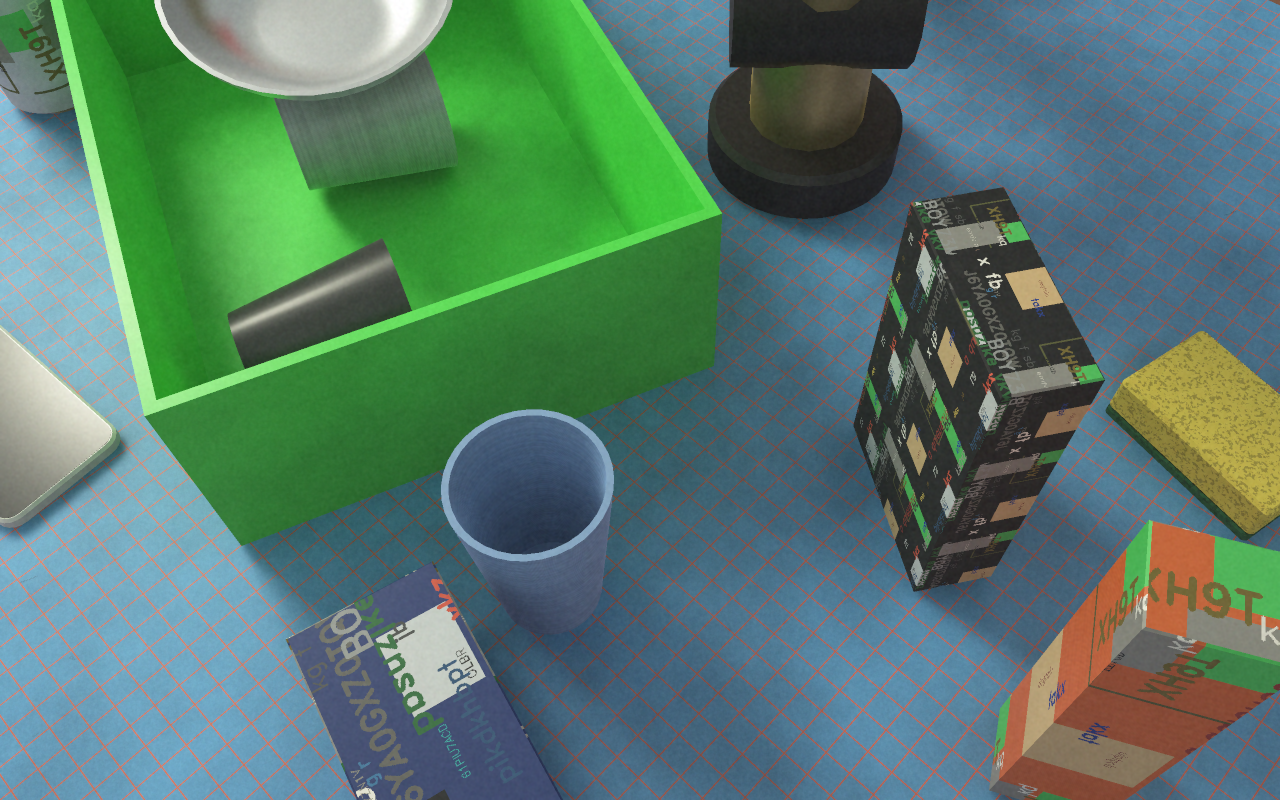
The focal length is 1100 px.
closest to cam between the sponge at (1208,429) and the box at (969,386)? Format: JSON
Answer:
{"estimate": "box"}
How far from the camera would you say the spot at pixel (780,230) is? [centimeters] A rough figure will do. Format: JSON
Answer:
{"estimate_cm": 65}
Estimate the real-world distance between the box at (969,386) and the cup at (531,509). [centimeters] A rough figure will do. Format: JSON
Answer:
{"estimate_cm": 21}
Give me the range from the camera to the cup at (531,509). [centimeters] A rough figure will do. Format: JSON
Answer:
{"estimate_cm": 51}
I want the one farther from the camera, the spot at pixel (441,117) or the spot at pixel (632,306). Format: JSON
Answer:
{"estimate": "spot at pixel (441,117)"}
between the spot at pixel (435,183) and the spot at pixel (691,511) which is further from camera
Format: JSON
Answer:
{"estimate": "spot at pixel (435,183)"}
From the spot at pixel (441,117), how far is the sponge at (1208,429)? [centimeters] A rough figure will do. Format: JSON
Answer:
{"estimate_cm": 43}
